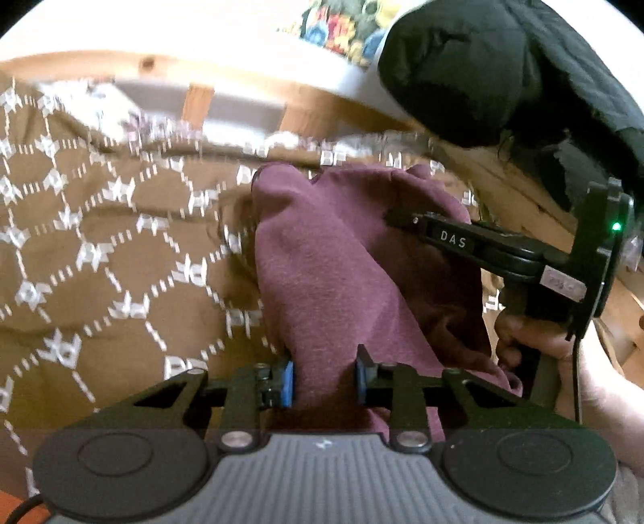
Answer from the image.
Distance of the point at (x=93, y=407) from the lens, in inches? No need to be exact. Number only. 5
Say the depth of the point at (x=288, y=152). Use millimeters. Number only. 374
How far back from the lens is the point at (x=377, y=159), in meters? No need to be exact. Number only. 0.41
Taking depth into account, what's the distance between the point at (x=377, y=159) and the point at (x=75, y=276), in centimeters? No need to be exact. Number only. 40
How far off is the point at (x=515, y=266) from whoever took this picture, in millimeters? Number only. 153
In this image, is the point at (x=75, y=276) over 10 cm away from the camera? Yes.
